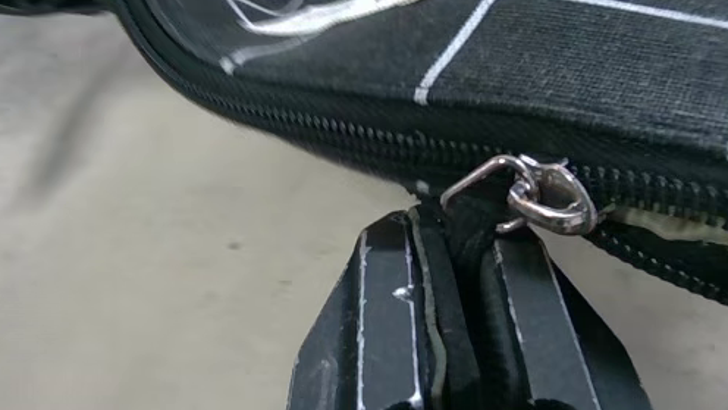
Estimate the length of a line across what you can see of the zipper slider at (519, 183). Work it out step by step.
Real size ~ 1.0 cm
Edges: (519, 228), (520, 156)
Size in pixels = sqrt((520 - 519)**2 + (228 - 156)**2) = 72 px
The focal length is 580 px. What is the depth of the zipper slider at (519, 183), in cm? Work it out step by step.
Depth = focal length * real size / size in pixels = 580 * 1.0 / 72 = 8.1 cm
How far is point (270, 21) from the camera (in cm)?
13.0
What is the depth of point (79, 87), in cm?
18.4
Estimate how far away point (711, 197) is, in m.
0.07
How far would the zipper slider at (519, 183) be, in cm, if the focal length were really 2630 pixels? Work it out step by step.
Depth = focal length * real size / size in pixels = 2630 * 1.0 / 72 = 36.5 cm
